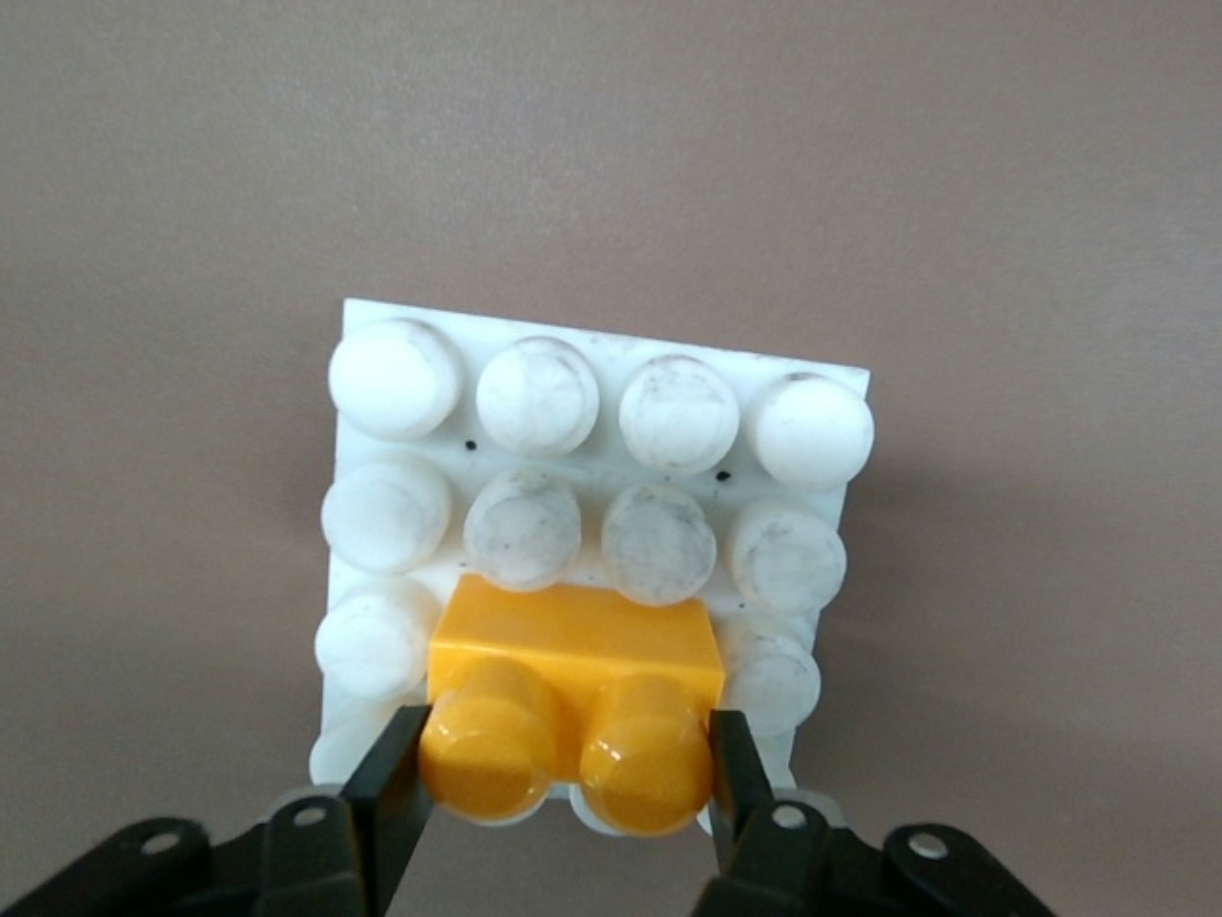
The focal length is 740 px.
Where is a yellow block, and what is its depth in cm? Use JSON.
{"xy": [562, 682], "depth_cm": 14.9}
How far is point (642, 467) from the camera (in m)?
0.178
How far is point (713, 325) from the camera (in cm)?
18.5
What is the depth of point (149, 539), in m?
0.189
